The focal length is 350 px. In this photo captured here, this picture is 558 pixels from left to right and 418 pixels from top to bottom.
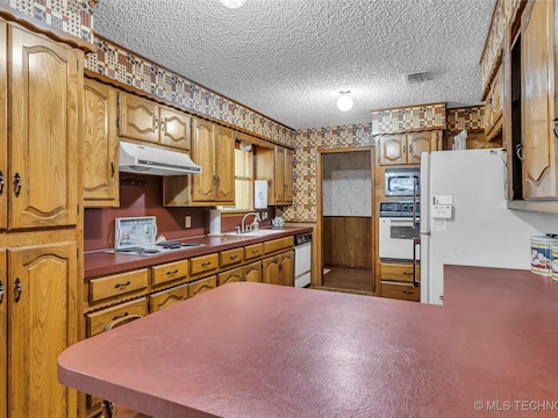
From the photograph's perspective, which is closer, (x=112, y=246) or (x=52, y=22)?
(x=52, y=22)

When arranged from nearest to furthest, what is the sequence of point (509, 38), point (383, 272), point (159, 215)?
point (509, 38) → point (159, 215) → point (383, 272)

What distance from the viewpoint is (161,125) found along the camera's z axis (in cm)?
280

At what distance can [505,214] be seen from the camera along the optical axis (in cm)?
216

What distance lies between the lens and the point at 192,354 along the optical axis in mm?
850

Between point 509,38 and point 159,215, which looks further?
point 159,215

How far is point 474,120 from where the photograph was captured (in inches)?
160

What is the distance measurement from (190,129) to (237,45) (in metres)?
0.94

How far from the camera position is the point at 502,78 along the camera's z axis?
1.95 m

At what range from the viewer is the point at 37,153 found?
5.12 ft

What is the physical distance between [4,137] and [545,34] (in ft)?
6.80

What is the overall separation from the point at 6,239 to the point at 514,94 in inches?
98.2

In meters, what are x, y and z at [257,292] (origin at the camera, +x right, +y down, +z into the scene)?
(-0.09, 0.35, 1.44)

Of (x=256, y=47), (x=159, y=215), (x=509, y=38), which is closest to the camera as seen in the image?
(x=509, y=38)

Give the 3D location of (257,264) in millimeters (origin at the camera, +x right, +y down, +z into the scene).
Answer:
(-226, 581, 3632)

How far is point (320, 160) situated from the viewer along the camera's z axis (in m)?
5.14

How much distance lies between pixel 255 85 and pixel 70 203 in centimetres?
214

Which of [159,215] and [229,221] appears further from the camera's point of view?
[229,221]

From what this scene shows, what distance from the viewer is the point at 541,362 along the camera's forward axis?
2.66ft

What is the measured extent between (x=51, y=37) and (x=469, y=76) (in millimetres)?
3121

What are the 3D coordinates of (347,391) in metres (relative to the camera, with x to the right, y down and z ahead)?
(0.13, 0.36, 0.68)

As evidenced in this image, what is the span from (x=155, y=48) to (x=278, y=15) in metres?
1.00

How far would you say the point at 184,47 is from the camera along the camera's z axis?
2520mm
